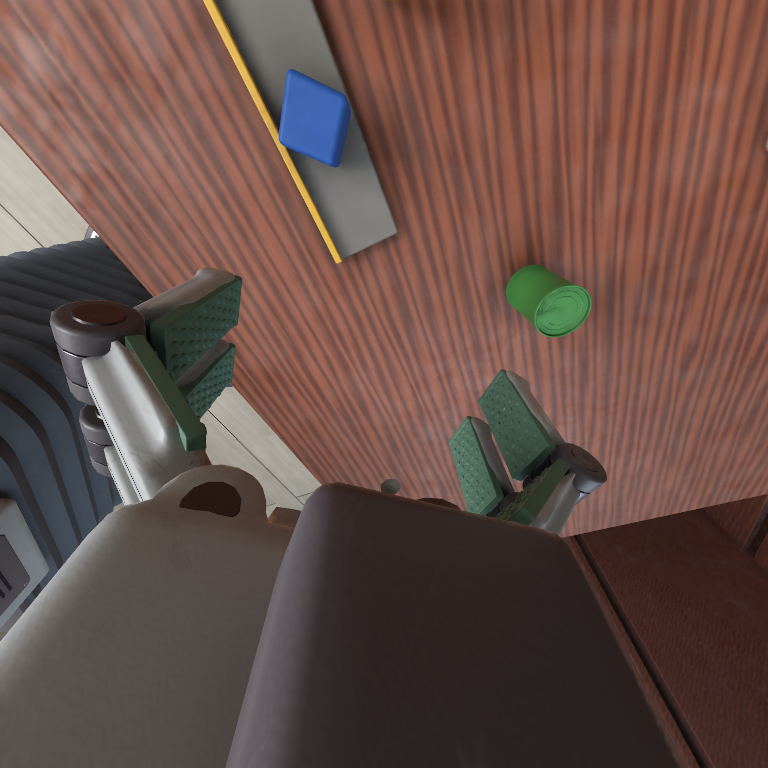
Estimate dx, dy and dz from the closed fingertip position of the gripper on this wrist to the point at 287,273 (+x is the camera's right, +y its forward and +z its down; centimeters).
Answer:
(-11.3, 23.9, -13.5)

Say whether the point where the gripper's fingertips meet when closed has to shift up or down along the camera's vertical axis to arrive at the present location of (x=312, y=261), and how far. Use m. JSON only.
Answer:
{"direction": "up", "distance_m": 0.147}

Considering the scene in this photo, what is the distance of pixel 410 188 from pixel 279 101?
0.144m

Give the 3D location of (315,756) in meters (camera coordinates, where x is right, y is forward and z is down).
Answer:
(-0.004, 0.016, 0.020)

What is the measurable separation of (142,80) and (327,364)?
33.7 centimetres

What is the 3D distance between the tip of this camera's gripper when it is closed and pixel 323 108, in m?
0.248

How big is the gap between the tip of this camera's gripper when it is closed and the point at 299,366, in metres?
0.339

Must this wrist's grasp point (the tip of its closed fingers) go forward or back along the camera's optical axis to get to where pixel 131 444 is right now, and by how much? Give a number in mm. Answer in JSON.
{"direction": "back", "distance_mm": 83}

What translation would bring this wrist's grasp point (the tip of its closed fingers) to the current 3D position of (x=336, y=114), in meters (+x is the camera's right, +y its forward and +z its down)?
(-0.030, 0.108, -0.218)

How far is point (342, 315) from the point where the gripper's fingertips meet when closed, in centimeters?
28.9

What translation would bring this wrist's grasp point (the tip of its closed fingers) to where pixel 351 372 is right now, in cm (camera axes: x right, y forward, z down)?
(-4.1, 32.3, -1.3)

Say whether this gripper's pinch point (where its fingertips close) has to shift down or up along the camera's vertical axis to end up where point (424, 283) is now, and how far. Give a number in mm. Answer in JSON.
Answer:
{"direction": "up", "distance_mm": 126}

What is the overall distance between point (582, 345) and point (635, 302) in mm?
80

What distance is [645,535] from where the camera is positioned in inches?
58.09

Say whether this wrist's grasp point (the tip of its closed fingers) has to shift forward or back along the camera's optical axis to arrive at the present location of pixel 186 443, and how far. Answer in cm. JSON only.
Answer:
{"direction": "back", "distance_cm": 8.2}

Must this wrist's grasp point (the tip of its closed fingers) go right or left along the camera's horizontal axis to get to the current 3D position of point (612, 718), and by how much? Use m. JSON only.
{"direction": "right", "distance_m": 0.026}

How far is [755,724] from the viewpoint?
0.984 meters

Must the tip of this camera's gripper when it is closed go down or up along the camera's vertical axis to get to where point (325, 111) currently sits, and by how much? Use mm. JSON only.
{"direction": "up", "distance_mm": 219}

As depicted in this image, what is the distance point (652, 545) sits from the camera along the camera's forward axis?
4.710 ft

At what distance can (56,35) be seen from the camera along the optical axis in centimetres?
25.9
